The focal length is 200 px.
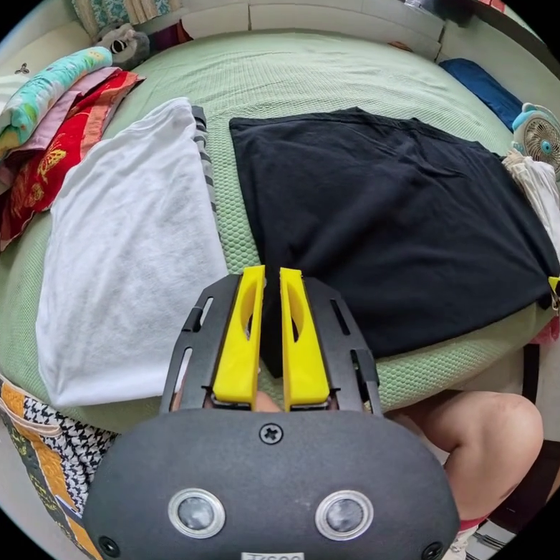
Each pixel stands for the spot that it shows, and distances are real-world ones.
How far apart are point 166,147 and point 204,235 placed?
130mm

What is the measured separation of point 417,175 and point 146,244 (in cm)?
35.9

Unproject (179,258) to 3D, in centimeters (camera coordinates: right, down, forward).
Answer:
(-8.6, -1.9, 15.9)

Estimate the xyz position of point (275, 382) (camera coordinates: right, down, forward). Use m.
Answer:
(-0.004, 0.102, 0.184)

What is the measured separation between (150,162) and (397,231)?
300 mm

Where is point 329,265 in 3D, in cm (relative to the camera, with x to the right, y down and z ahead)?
(5.1, -1.6, 20.7)

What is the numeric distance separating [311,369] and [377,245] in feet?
0.616

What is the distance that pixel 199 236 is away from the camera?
161mm

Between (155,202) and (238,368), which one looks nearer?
(238,368)

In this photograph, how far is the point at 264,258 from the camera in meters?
0.202

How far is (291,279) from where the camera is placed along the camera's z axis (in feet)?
0.376

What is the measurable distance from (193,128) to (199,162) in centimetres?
5.7

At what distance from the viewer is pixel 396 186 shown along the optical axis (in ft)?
0.749

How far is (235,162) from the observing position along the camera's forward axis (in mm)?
231

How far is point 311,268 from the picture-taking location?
0.204 m

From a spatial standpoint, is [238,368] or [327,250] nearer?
[238,368]

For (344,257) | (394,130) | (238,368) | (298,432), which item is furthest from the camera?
(394,130)

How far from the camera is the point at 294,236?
0.688 feet

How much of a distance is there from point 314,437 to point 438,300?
23.2cm

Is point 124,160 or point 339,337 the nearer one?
point 339,337

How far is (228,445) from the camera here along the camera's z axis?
1.67 inches

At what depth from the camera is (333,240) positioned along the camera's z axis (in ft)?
0.696

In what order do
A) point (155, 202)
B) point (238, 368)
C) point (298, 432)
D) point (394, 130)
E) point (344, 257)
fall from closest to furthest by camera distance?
point (298, 432) → point (238, 368) → point (155, 202) → point (344, 257) → point (394, 130)
